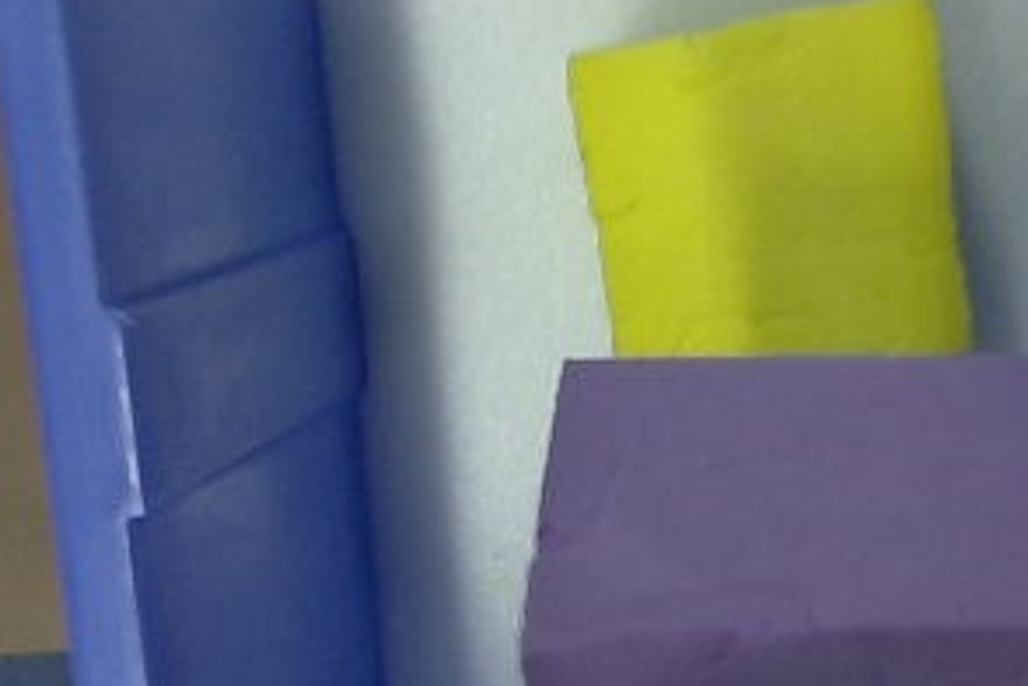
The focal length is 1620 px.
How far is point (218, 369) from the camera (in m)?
0.243
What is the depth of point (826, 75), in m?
0.255
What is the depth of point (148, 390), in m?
0.221
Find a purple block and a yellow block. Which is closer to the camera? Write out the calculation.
Purple block: at (886, 645), depth ≈ 13.1 cm
Yellow block: at (771, 155), depth ≈ 25.6 cm
Compare the depths: 13.1 < 25.6
Answer: purple block
